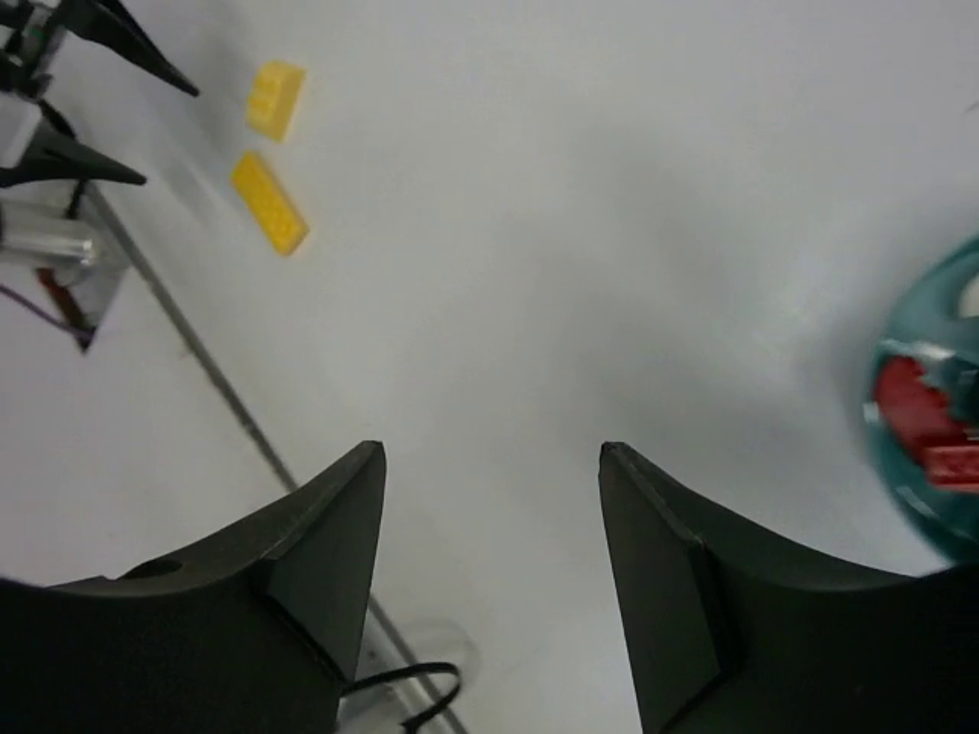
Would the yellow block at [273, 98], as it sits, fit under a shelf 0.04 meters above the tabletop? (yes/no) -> Yes
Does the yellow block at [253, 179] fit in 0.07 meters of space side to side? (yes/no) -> Yes
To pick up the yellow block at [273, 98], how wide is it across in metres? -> I'd say 0.036 meters.
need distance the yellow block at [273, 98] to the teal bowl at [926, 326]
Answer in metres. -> About 0.478 meters, straight-line.
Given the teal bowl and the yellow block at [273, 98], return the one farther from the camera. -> the yellow block
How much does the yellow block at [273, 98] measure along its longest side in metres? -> It measures roughly 0.059 meters.
